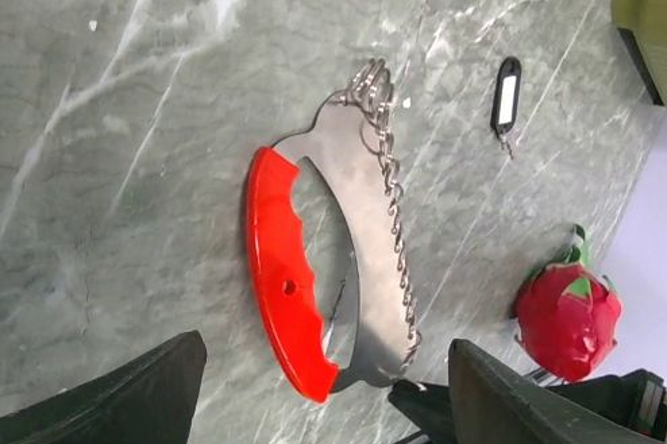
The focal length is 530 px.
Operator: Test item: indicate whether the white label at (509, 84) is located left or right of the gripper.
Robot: right
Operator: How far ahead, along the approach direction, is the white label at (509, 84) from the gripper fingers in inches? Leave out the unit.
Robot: 9
